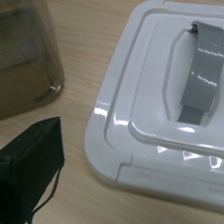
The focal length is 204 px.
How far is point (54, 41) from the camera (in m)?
0.253
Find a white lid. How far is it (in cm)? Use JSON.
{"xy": [187, 98], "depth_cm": 16.7}
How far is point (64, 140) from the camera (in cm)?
18.3
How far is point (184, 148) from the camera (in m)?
0.163
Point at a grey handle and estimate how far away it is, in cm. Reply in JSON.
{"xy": [203, 70], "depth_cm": 16.3}
